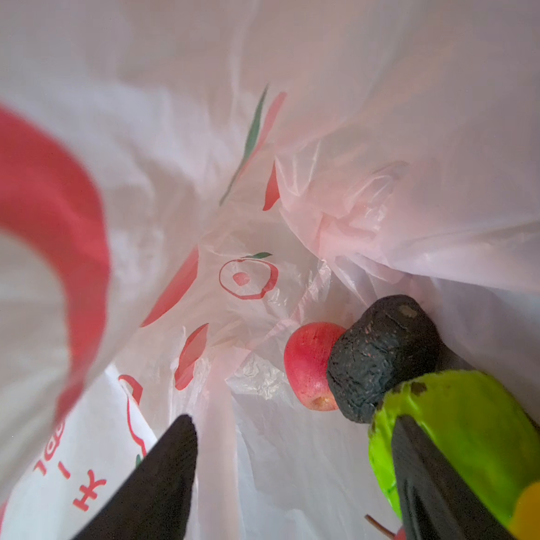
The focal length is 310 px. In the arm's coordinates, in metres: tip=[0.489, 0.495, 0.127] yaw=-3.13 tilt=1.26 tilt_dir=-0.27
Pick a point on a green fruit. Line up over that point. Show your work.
Green fruit: at (462, 407)
Going straight down, the gripper lands at: (534, 366)
Error right in the picture ≈ -0.003 m
Error up in the picture ≈ -0.012 m
Picture right, in the arm's axes = (cos(yaw), sin(yaw)) = (cos(-3.13), sin(-3.13)) = (-1.000, -0.012)
Picture up, in the arm's axes = (-sin(yaw), cos(yaw)) = (0.012, -1.000)
Move = error right * picture right + error up * picture up = -0.003 * (-1.000, -0.012) + (-0.012) * (0.012, -1.000) = (0.003, 0.012) m
Goal = tip + move = (0.489, 0.495) + (0.003, 0.012) = (0.492, 0.507) m
Distance to move = sqrt(0.003^2 + 0.012^2) = 0.012 m
Lined up to begin with (within 0.02 m)? 0.012 < 0.02, so yes
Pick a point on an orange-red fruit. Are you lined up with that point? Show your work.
Orange-red fruit: at (307, 350)
Going straight down, the gripper lands at: (534, 366)
Error right in the picture ≈ -0.098 m
Error up in the picture ≈ -0.031 m (as if seen from straight overhead; perspective puts the point's pixel above the landing spot)
Picture right, in the arm's axes = (cos(yaw), sin(yaw)) = (cos(-3.13), sin(-3.13)) = (-1.000, -0.012)
Picture up, in the arm's axes = (-sin(yaw), cos(yaw)) = (0.012, -1.000)
Move = error right * picture right + error up * picture up = -0.098 * (-1.000, -0.012) + (-0.031) * (0.012, -1.000) = (0.098, 0.032) m
Goal = tip + move = (0.489, 0.495) + (0.098, 0.032) = (0.587, 0.527) m
Distance to move = sqrt(0.098^2 + 0.032^2) = 0.103 m
Lined up (within 0.02 m)? 0.103 >= 0.02, so no
